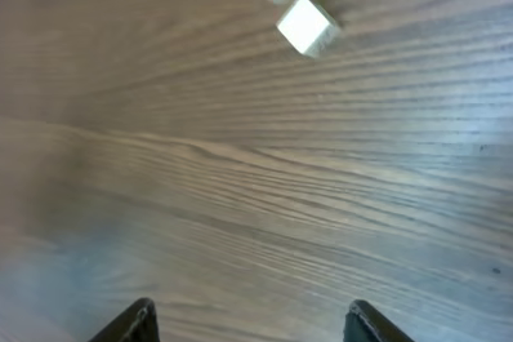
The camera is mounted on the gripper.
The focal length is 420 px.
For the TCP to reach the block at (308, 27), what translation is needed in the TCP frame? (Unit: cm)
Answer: right by 4.2 centimeters, then up by 3.8 centimeters, then forward by 24.9 centimeters
